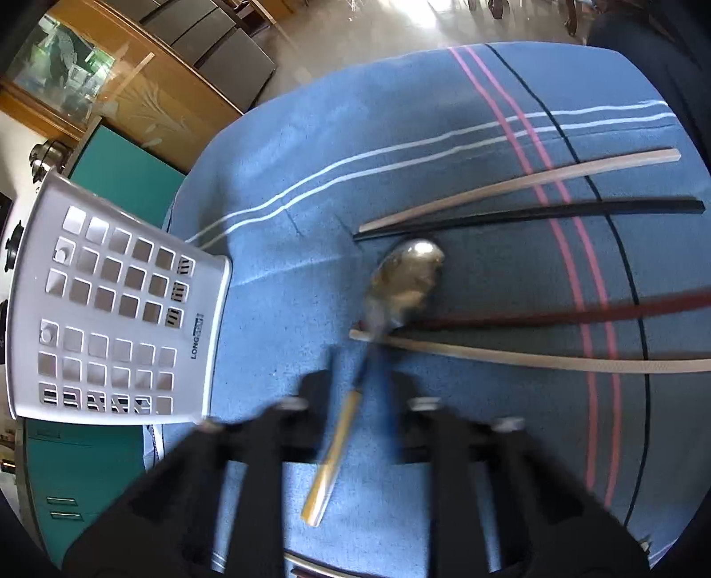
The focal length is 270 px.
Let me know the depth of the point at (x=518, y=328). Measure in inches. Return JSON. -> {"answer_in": 4.2}
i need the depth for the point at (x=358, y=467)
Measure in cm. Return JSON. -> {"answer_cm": 11.9}
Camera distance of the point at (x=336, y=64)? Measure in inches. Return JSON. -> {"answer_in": 45.7}
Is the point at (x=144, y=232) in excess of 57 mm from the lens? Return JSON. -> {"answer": true}
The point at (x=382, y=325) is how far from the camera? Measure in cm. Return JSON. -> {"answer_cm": 12.8}
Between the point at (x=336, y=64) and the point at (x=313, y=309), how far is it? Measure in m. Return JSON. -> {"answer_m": 1.576}
